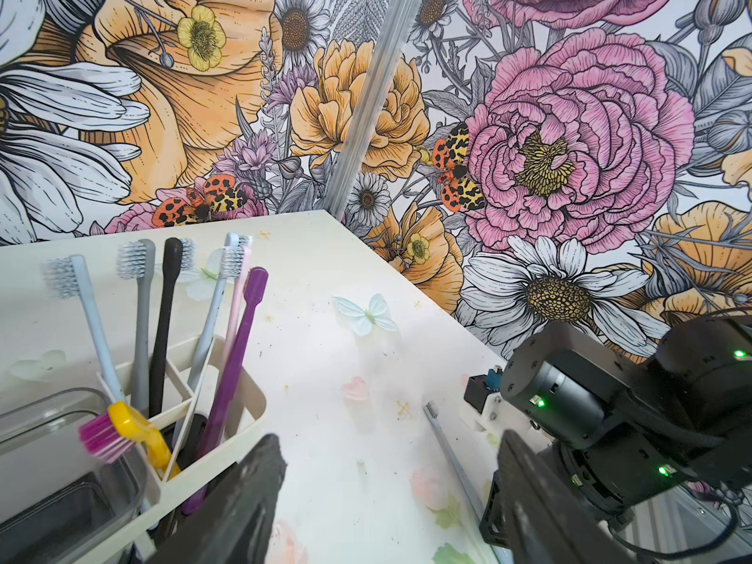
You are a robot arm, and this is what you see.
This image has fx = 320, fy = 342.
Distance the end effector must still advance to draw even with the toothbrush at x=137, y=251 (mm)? 97 mm
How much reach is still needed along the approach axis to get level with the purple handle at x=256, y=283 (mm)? 132 mm
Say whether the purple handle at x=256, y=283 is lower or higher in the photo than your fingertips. higher
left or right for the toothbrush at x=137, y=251 left
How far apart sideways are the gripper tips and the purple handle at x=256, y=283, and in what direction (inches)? 3.7 in to the left
